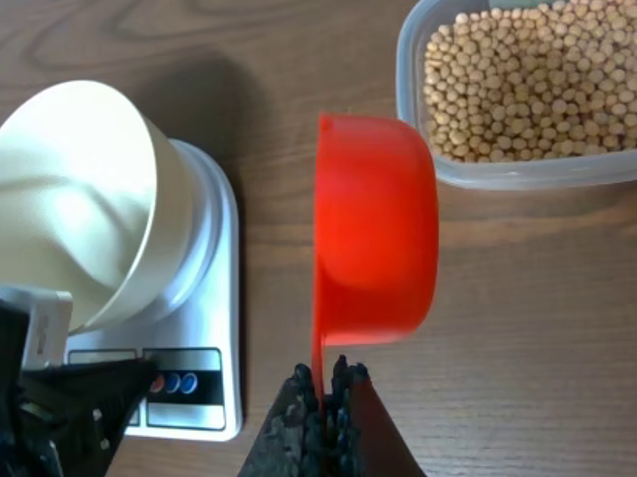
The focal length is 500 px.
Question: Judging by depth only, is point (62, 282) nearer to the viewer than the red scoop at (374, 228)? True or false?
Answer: False

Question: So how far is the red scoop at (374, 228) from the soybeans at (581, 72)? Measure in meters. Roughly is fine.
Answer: 0.22 m

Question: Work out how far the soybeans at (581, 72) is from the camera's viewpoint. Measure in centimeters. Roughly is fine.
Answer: 25 cm

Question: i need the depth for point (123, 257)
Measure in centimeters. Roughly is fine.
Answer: 37 cm

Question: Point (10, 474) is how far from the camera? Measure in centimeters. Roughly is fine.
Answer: 25 cm

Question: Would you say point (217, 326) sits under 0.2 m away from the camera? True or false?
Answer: False

